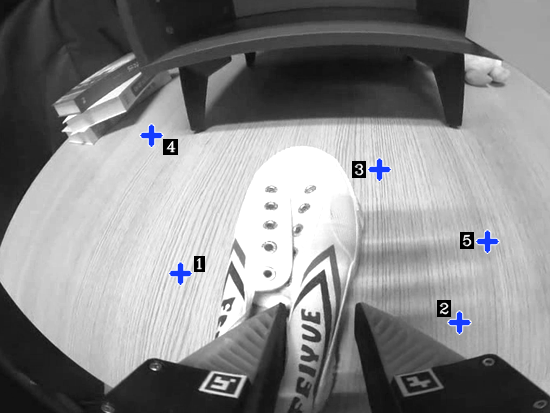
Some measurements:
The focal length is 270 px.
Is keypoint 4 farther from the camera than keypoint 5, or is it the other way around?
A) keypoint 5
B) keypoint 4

B

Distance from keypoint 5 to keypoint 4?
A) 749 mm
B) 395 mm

B

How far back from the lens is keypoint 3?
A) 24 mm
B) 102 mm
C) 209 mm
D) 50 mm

C

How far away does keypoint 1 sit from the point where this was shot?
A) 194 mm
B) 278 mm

A

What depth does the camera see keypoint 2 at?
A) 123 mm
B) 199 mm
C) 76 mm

A

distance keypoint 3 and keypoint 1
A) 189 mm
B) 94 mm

A

